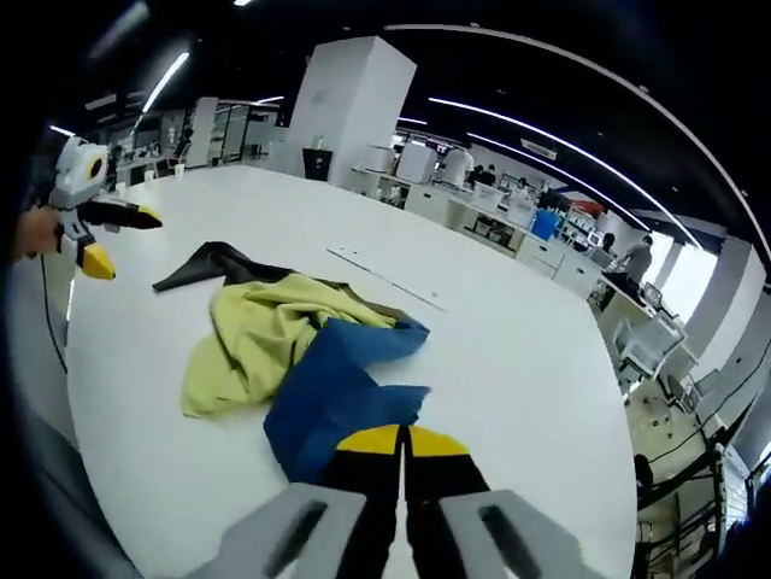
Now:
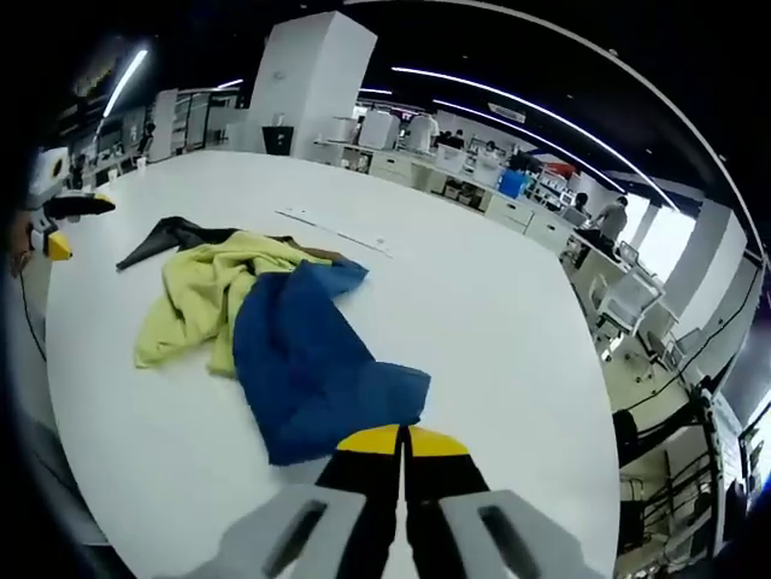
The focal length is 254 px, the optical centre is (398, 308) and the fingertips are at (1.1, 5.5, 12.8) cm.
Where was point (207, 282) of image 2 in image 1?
[272, 336]
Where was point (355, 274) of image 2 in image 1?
[419, 335]
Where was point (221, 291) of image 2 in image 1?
[288, 348]
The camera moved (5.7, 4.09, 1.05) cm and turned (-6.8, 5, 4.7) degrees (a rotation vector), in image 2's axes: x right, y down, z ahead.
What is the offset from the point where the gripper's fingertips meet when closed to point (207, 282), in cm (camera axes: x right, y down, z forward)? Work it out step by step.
In image 1: (272, 336)
Lens distortion: too large to triangulate
Estimated depth ≈ 22.0 cm
Right of the camera ≈ -20.9 cm
Down from the camera ≈ -2.8 cm
Offset = (right, down, depth) - fingertips = (-20.9, -2.8, 22.0) - (1.1, 5.5, 12.8) = (-22.0, -8.3, 9.2) cm
Between the fingers? no
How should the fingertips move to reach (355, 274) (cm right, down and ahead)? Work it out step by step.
In image 1: (419, 335)
Lens distortion: small
Without the rotation = (419, 335) rotated by (6.8, -5, -4.7) degrees = (398, 304)
Disparity in x = 398 - 355 = 43 px
Pixels from centre = 398 - 398 = 0 px
Depth = (focal length · move right - pixels from centre · move ahead) / disparity = (254 · 5.7 - 0 · 1.05) / 43 = (1447.8 - 0) / 43 = 1447.8 / 43 = 33.7 cm
Right of the camera = (x - centre x) · depth / focal length = (355 - 398) · 33.7 / 254 = -5.7 cm
Down from the camera = (y - centre y) · depth / focal length = (274 - 308) · 33.7 / 254 = -4.5 cm
Offset = (right, down, depth) - fingertips = (-5.7, -4.5, 33.7) - (1.1, 5.5, 12.8) = (-6.8, -10.0, 20.9) cm
Between the fingers? no
